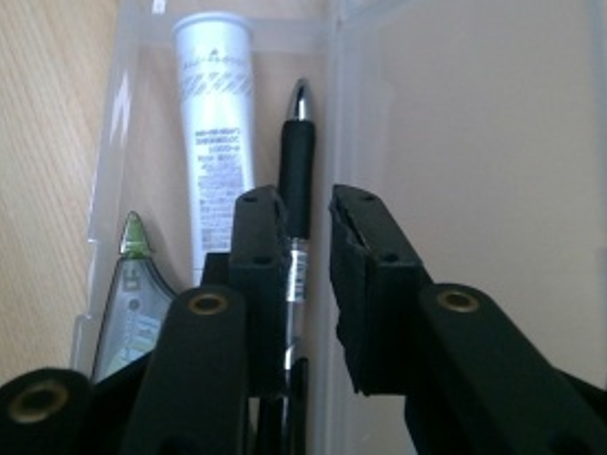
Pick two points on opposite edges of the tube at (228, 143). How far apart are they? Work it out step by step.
Physical size ≈ 1.9 cm
Edges: (186, 147), (252, 142)
Size in the image = √((252 - 186)² + (147 - 142)²) = 66 px
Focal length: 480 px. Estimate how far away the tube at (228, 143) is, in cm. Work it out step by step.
Distance from the camera = focal length × physical size / size in the image = 480 × 1.9 / 66 = 13.8 cm
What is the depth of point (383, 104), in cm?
16.7
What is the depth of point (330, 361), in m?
0.14
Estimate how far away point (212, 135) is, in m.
0.14
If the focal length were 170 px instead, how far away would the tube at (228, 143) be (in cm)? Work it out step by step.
Distance from the camera = focal length × physical size / size in the image = 170 × 1.9 / 66 = 4.9 cm
